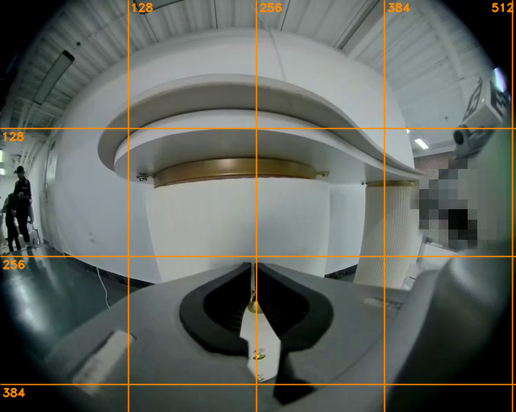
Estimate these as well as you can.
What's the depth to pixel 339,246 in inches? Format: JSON {"value_in": 29.9}
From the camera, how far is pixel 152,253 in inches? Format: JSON {"value_in": 24.4}
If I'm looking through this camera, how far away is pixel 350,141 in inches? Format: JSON {"value_in": 4.5}
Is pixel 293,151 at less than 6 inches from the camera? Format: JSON {"value": true}
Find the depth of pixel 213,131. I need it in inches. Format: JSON {"value_in": 2.9}
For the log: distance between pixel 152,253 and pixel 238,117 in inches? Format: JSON {"value_in": 37.1}
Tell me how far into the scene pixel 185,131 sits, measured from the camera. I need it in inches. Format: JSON {"value_in": 2.7}
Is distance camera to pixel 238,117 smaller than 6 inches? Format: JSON {"value": true}
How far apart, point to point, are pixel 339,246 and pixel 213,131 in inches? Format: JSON {"value_in": 39.4}
